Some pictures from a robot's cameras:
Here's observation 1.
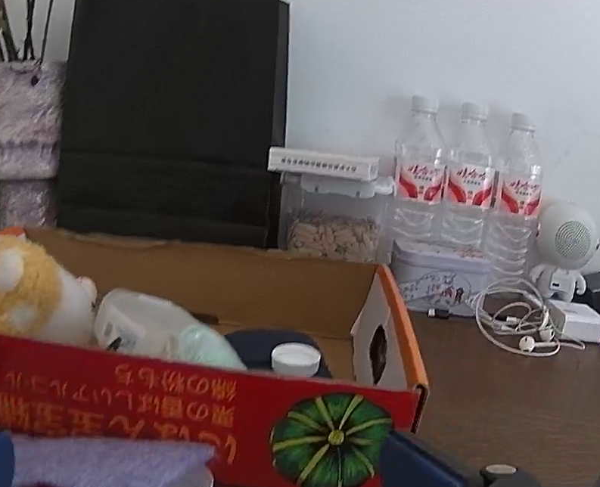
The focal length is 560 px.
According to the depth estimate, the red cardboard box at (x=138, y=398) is 25.9 centimetres from the camera.
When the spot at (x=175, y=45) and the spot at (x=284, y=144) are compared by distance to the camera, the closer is the spot at (x=175, y=45).
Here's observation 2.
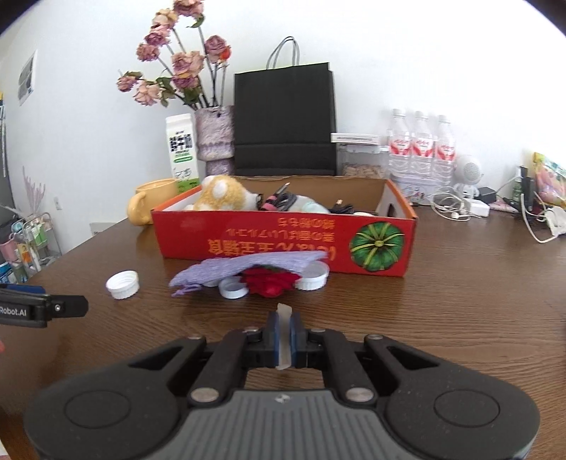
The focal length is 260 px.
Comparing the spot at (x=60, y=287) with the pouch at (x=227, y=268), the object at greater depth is the spot at (x=60, y=287).
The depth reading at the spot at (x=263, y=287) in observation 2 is 24.3 centimetres.
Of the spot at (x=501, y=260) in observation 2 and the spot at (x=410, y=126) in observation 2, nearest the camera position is the spot at (x=501, y=260) in observation 2.
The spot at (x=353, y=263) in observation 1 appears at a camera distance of 47.3 centimetres.
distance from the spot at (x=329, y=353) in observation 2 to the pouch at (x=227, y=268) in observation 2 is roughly 16.3 centimetres
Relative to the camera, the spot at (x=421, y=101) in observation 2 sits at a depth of 53.9 centimetres.
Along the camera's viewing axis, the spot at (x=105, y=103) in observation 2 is 79.4 centimetres out.
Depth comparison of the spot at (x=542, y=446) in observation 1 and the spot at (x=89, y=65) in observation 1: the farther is the spot at (x=89, y=65) in observation 1.
